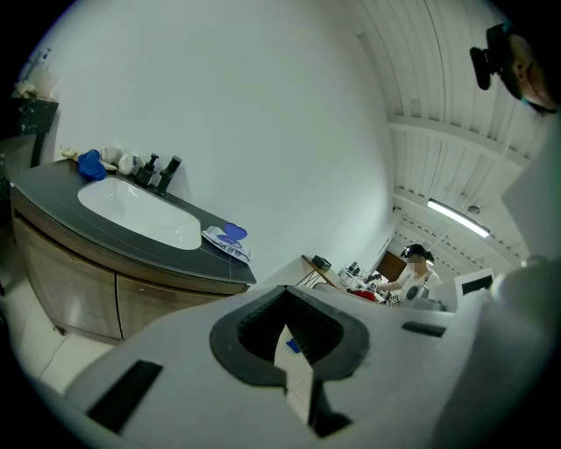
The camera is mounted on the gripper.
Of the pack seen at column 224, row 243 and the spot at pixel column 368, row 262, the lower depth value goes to the pack seen at column 224, row 243.
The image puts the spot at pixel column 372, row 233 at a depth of 2.547 m.
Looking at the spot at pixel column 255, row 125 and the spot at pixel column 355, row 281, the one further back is the spot at pixel column 355, row 281.
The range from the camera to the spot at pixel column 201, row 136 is 0.485 m.
